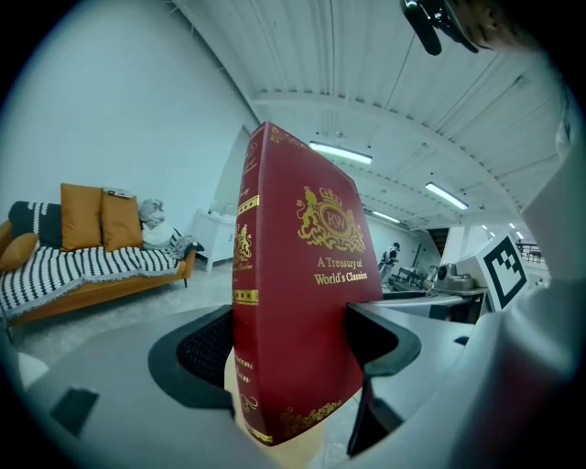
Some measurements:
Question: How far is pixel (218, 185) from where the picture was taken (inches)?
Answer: 84.6 in

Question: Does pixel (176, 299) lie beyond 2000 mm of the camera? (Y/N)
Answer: N

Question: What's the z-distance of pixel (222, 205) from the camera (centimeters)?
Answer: 243.5 cm

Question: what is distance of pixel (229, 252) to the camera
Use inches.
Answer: 85.3 in

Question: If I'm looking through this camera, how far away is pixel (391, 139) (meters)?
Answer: 1.807 m

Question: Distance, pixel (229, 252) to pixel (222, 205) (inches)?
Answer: 36.6 in

